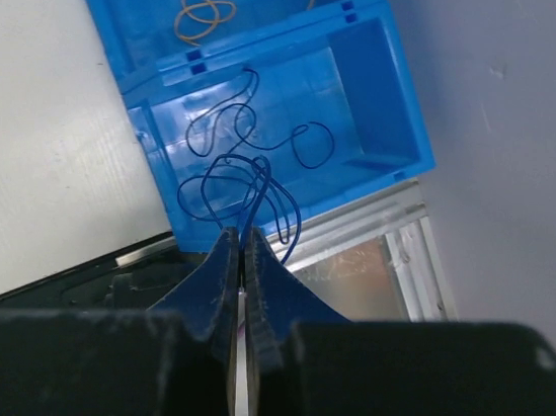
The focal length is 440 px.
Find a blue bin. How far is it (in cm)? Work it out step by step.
Position in the image: (398, 122)
Opposite edges: (154, 173), (410, 83)
Apparent size = √((410 - 154)² + (173 - 83)²) = 271 px
Real size ≈ 23.9 cm
Distance from the camera = focal length · real size / apparent size = 440 · 23.9 / 271 = 38.8 cm
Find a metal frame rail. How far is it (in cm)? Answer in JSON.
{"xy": [413, 269], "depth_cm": 52.5}
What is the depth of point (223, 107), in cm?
45.5
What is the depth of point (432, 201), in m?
0.49
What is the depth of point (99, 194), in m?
0.44
